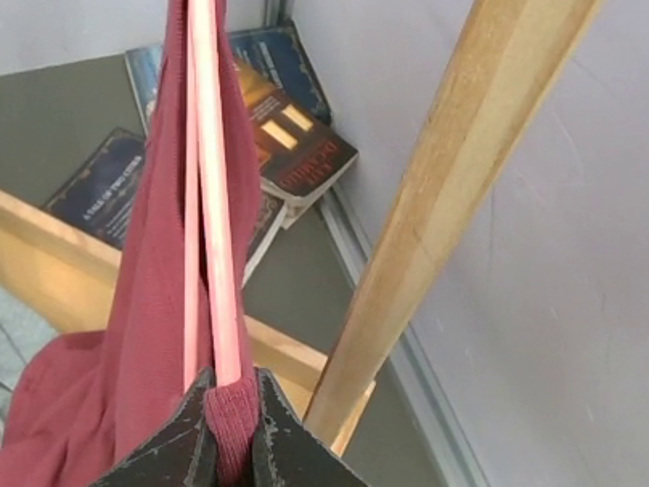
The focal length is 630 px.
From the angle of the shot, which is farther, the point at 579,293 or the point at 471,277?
the point at 471,277

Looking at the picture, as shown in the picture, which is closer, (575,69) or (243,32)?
(575,69)

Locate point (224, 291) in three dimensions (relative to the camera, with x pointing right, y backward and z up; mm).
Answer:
(-18, -113, -9)

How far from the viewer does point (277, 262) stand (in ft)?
2.09

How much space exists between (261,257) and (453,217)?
504 mm

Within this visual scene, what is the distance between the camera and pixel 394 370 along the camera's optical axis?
0.61m

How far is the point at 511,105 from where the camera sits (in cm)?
11.5

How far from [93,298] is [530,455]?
40.8 centimetres

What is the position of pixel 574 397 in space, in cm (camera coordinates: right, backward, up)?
(17.5, -45.6, -10.9)

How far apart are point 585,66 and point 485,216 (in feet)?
0.48

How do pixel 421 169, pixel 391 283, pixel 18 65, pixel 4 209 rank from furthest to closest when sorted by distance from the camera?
pixel 18 65 > pixel 4 209 > pixel 391 283 > pixel 421 169

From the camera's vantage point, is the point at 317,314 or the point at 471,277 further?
the point at 317,314

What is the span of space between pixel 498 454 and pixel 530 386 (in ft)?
0.32

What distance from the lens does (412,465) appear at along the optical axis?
54.9cm

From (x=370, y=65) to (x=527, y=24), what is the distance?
1.817ft

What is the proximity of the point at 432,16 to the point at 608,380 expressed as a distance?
30.3cm

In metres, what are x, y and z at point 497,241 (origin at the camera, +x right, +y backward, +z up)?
(0.132, -0.505, 0.000)

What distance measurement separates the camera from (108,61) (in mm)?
753

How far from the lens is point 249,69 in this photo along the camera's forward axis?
73.5cm

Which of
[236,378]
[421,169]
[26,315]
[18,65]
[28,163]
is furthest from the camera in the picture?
[18,65]

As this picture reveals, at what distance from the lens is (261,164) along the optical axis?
0.66 metres

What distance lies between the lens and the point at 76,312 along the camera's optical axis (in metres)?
0.56

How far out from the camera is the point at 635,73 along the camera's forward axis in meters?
0.36
